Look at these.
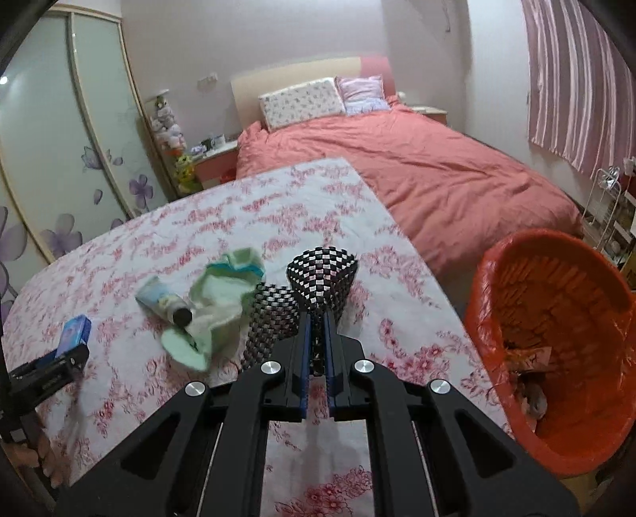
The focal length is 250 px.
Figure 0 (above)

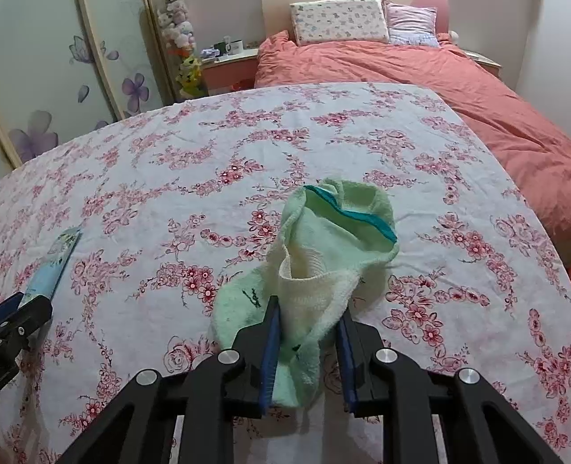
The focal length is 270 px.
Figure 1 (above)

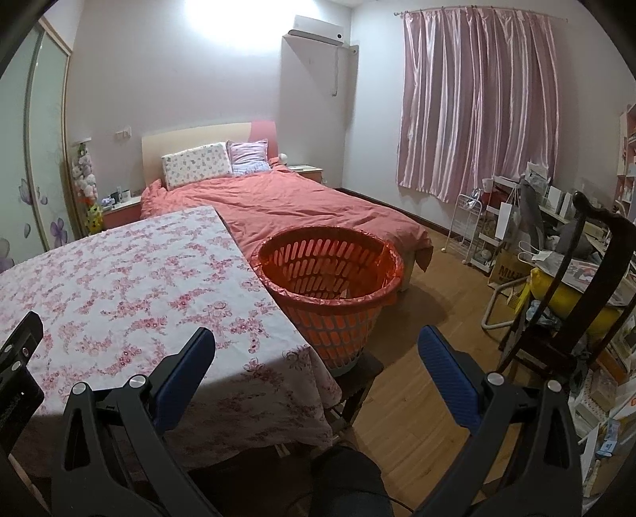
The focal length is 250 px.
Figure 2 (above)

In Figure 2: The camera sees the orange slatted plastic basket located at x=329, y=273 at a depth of 59.4 cm.
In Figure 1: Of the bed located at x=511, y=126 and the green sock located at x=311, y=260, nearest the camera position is the green sock.
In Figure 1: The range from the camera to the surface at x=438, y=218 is 15.4 cm.
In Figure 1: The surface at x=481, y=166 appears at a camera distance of 18.5 cm.
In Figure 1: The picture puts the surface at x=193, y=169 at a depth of 21.8 cm.
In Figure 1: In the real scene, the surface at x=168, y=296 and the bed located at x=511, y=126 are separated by 113.7 cm, point to point.
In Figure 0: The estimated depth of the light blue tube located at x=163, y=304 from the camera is 17.1 cm.
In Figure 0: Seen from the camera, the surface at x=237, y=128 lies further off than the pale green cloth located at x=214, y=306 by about 173.5 cm.
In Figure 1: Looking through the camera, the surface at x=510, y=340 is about 9.7 cm away.
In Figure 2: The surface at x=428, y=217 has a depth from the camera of 251.1 cm.
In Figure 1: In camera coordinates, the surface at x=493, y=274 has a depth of 12.3 cm.
